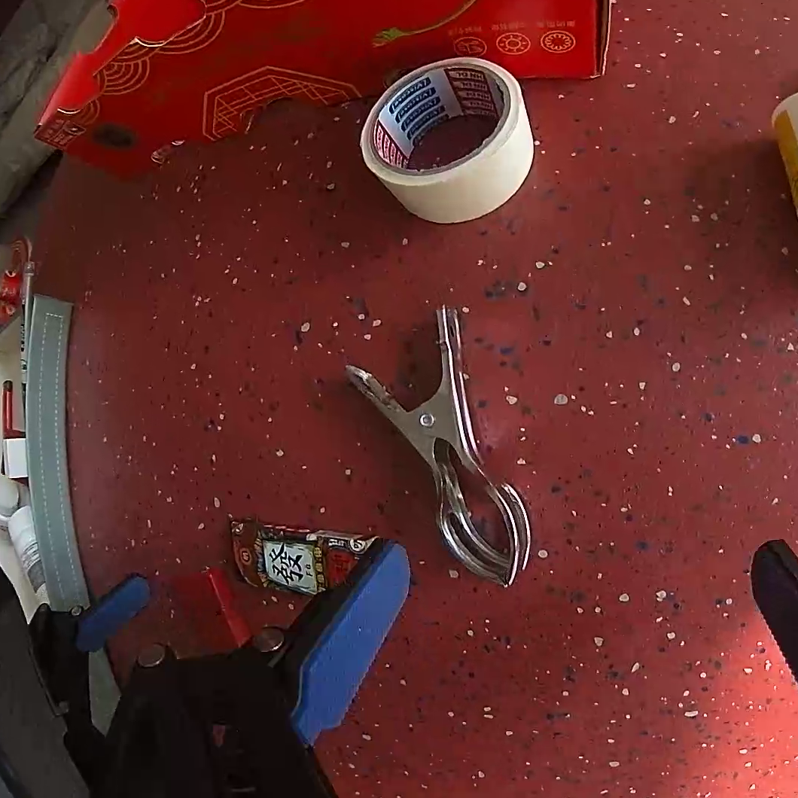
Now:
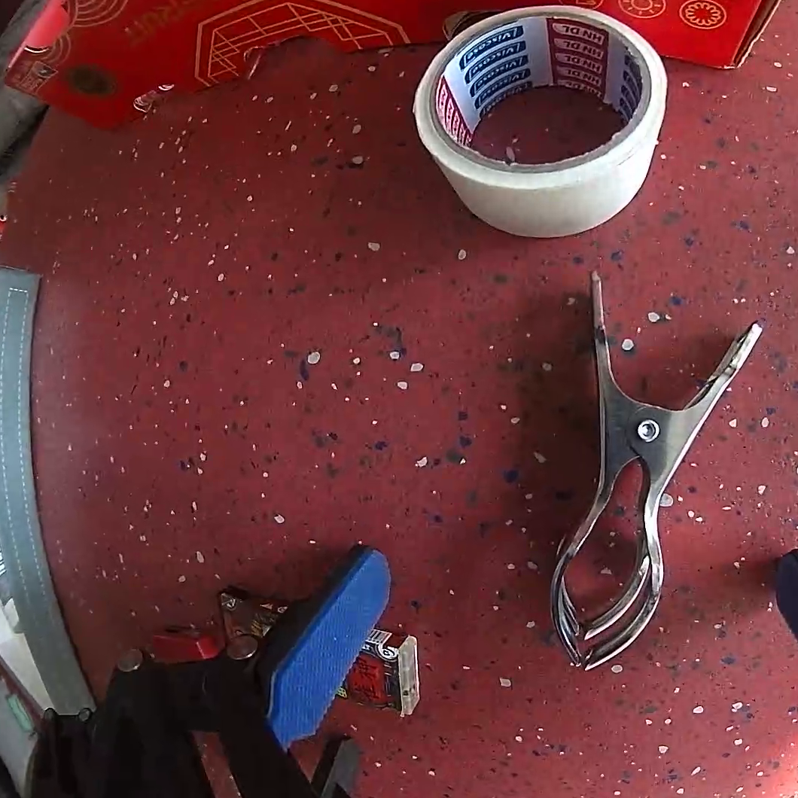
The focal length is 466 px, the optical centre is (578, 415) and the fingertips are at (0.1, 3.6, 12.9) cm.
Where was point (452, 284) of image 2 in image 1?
[399, 263]
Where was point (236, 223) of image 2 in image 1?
[244, 240]
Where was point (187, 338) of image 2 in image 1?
[209, 329]
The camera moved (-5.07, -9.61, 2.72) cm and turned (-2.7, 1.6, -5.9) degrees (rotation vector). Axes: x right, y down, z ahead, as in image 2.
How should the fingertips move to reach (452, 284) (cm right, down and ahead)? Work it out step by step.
In image 1: (399, 263)
Lens distortion: too large to triangulate
Depth: about 12.2 cm
Right of the camera: about -3.5 cm
Down from the camera: about -3.6 cm
From the fingertips = (right, down, depth) - fingertips = (-3.5, -3.6, 12.2) - (0.1, 3.6, 12.9) = (-3.6, -7.2, -0.7) cm
Would closing now pinch that exact spot? no
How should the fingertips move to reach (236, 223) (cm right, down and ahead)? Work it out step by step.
In image 1: (244, 240)
Lens distortion: too large to triangulate
Depth: about 12.1 cm
Right of the camera: about -12.1 cm
Down from the camera: about -6.8 cm
From the fingertips = (right, down, depth) - fingertips = (-12.1, -6.8, 12.1) - (0.1, 3.6, 12.9) = (-12.2, -10.4, -0.8) cm
Would closing now pinch that exact spot? no
